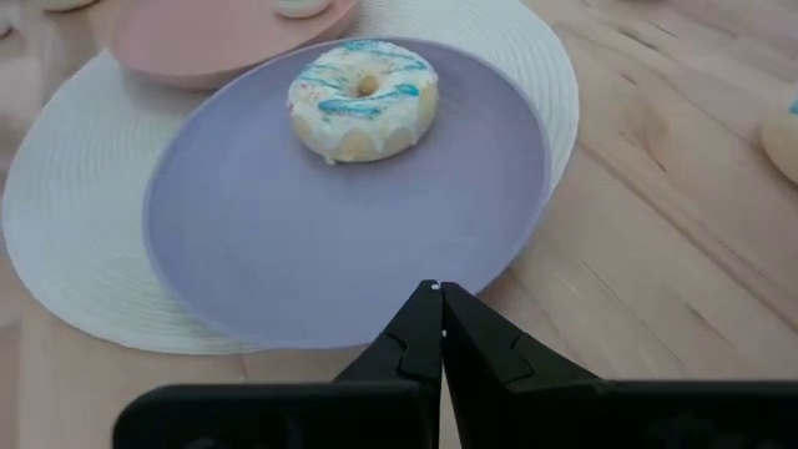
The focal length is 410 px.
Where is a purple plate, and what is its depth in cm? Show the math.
Pixel: (297, 242)
Endpoints: (158, 274), (530, 104)
Span in pixels = sqrt((530 - 158)^2 + (274 - 104)^2) = 409 px
Physical span ≈ 18.9 cm
Distance = focal length * physical span / span in pixels = 410 * 18.9 / 409 = 18.9 cm
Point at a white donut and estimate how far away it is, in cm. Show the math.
Pixel: (367, 126)
Endpoints: (288, 103), (438, 98)
Span in pixels = sqrt((438 - 288)^2 + (103 - 98)^2) = 150 px
Physical span ≈ 7.8 cm
Distance = focal length * physical span / span in pixels = 410 * 7.8 / 150 = 21.3 cm
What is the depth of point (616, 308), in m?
0.166
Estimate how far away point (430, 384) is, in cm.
5.7
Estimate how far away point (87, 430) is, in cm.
16.0
